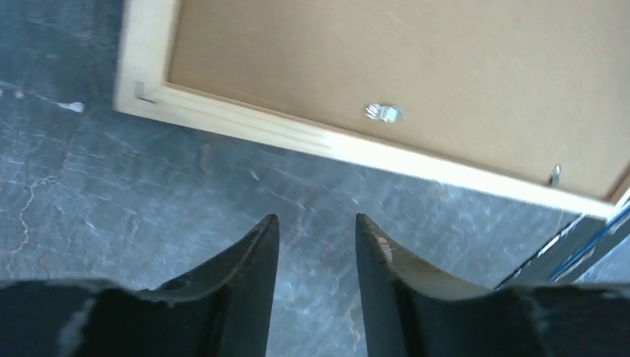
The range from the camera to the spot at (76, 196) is 0.15 meters.
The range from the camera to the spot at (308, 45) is 0.15 meters.
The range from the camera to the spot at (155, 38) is 0.12 meters.
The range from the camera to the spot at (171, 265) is 0.19 meters.
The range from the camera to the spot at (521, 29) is 0.19 meters.
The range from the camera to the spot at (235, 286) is 0.07 meters.
